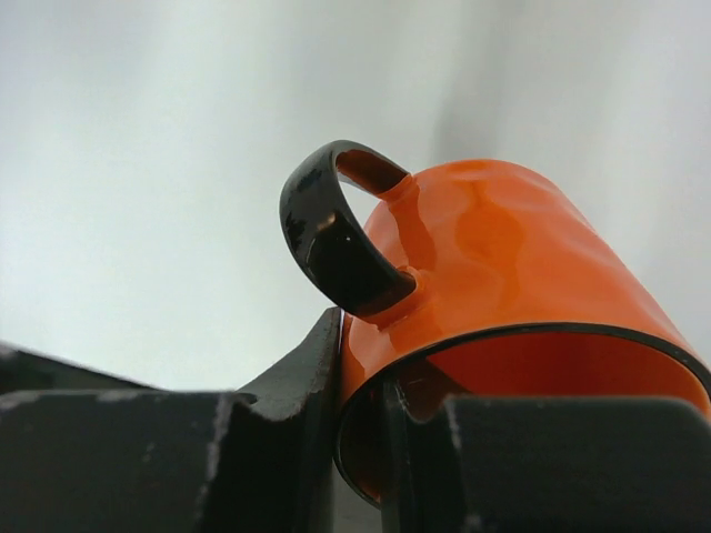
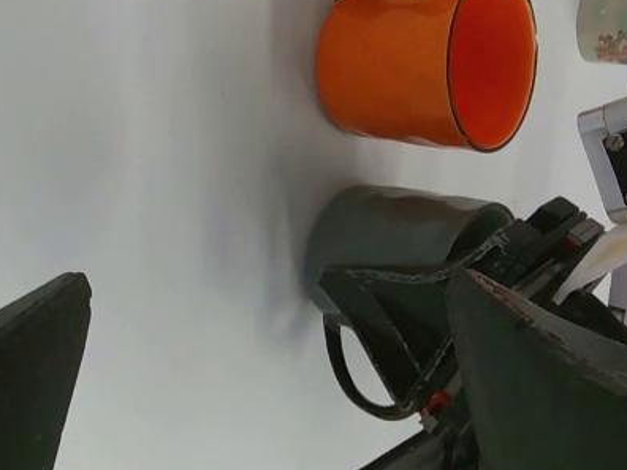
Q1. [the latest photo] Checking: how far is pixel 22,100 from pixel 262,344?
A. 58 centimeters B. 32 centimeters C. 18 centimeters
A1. C

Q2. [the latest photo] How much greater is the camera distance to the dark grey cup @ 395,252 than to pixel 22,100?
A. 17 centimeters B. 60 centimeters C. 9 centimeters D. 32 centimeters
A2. C

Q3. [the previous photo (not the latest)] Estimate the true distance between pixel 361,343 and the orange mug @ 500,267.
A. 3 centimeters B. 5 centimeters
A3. A

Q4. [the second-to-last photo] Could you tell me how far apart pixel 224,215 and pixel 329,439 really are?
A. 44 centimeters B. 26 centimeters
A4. B

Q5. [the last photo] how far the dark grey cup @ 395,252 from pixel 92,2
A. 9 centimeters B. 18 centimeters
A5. B

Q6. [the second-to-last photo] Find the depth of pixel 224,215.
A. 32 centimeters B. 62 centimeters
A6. A

